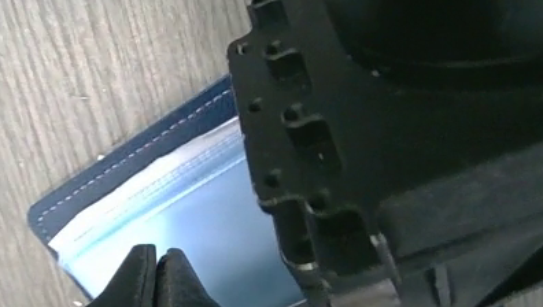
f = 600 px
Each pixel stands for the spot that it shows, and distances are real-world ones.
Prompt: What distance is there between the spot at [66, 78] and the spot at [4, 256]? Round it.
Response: 6 cm

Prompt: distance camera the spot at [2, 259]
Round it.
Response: 18 cm

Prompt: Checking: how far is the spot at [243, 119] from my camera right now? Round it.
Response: 11 cm

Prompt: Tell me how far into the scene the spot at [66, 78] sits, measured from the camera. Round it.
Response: 17 cm

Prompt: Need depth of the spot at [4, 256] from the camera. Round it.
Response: 18 cm

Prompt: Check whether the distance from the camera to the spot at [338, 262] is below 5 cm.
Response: no

